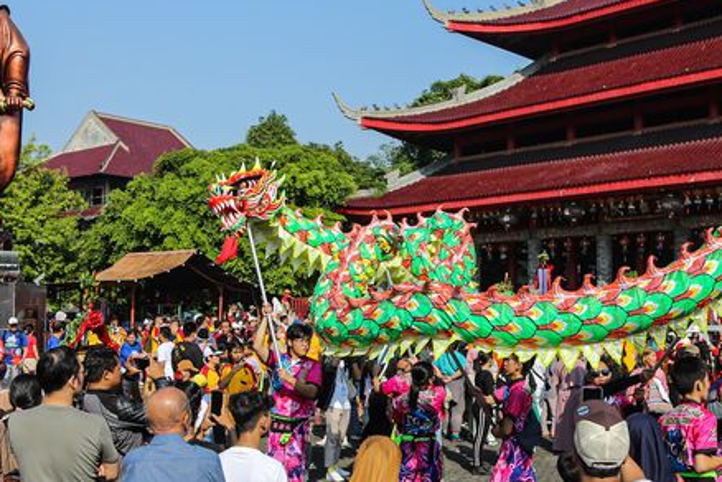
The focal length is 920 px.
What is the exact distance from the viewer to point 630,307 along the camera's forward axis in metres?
6.14

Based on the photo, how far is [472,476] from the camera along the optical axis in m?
10.2

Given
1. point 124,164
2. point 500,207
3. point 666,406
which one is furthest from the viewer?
point 124,164

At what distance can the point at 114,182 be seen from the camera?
4892cm

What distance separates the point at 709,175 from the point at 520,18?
9.84 meters

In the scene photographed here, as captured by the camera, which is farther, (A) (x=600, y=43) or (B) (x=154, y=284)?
(B) (x=154, y=284)

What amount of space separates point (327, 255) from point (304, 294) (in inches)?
930

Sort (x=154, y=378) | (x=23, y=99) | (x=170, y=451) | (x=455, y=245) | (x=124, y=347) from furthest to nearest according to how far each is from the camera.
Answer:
1. (x=23, y=99)
2. (x=124, y=347)
3. (x=154, y=378)
4. (x=455, y=245)
5. (x=170, y=451)

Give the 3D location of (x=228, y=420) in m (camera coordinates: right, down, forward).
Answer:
(-1.08, 1.46, 7.56)

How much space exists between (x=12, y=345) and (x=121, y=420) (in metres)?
8.20

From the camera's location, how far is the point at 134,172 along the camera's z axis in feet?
161

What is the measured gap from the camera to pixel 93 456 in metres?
4.32

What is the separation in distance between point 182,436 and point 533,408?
3337mm

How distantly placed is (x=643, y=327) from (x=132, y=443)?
3443 mm

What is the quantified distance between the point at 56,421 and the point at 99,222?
31813 millimetres

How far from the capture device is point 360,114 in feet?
90.2

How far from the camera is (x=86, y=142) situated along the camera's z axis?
5455cm

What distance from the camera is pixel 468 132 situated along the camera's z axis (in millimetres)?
26638

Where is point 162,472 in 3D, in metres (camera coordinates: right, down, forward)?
(-0.84, 0.99, 3.96)

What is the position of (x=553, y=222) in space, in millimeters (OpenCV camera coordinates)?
(5080, -501, 23884)

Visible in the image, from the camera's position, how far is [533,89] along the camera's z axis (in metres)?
25.3

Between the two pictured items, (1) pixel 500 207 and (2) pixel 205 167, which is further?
(2) pixel 205 167

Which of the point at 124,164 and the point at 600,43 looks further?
the point at 124,164
